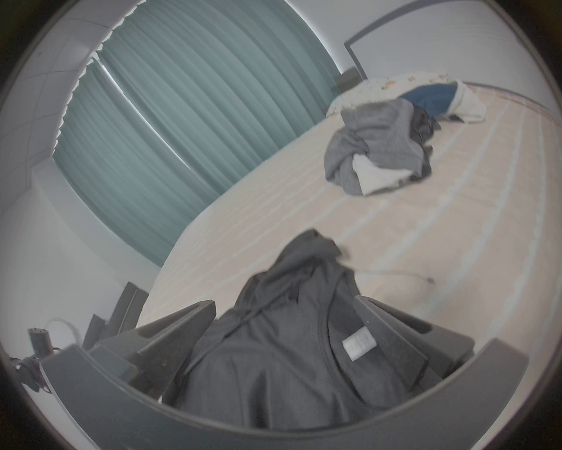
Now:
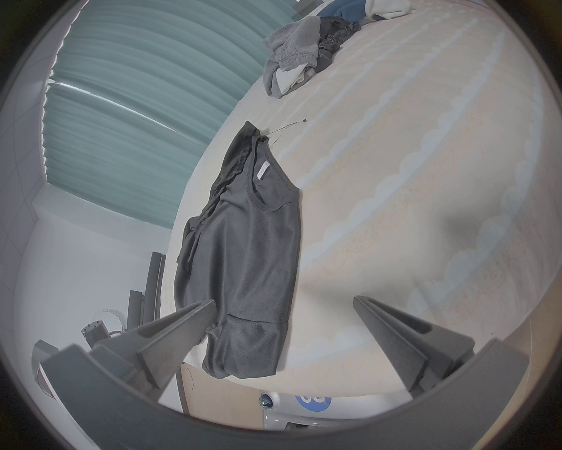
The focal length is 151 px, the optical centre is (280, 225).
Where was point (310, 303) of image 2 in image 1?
out of view
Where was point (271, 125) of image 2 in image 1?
[351, 245]
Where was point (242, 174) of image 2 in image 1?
[297, 308]
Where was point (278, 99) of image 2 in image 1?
[350, 196]
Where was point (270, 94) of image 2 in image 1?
[329, 179]
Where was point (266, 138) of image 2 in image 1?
[351, 272]
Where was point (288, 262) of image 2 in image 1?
out of view
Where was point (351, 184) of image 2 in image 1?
out of view
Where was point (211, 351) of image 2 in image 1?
out of view
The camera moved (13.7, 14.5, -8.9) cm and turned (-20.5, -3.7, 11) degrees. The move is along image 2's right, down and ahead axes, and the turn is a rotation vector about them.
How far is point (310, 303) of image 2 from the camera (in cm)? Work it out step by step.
In image 1: out of view, so can't triangulate
Estimated depth ~ 12.0 cm
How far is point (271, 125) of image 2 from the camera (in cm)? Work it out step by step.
In image 1: (351, 245)
Lens distortion: too large to triangulate
Estimated depth ~ 28.8 cm
